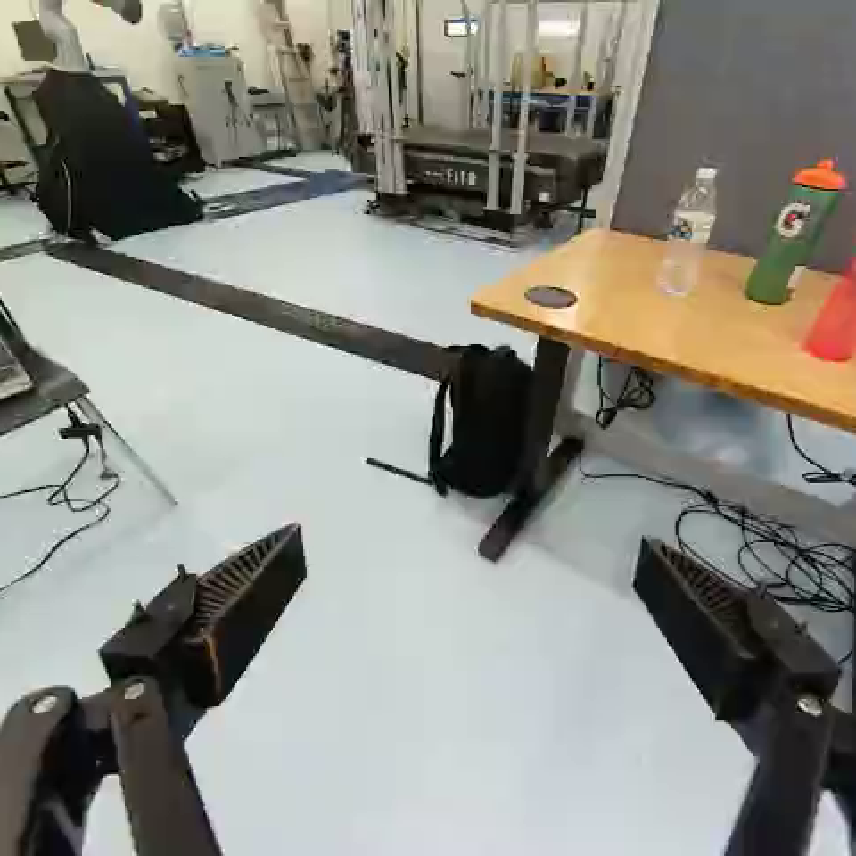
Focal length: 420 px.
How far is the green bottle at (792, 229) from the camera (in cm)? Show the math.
Actual size ~ 7.2 cm
Edges: (775, 221), (815, 241)
Size in the image = sqrt((815 - 775)**2 + (241 - 221)**2) = 45 px
Distance from the camera = focal length * actual size / size in the image = 420 * 7.2 / 45 = 67.2 cm
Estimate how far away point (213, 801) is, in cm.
70.8
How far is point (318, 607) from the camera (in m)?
0.990
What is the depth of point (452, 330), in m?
2.080
